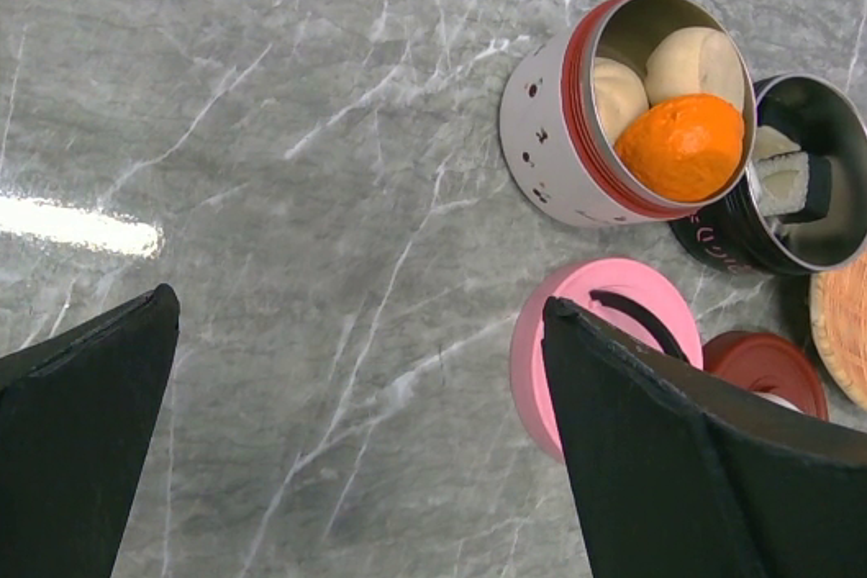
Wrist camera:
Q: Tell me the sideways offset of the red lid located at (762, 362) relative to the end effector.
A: 24.6 centimeters to the right.
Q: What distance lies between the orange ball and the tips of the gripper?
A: 21.1 centimeters.
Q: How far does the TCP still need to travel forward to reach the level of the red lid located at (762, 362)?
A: 11.5 centimeters.
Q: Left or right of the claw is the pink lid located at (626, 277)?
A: Right.
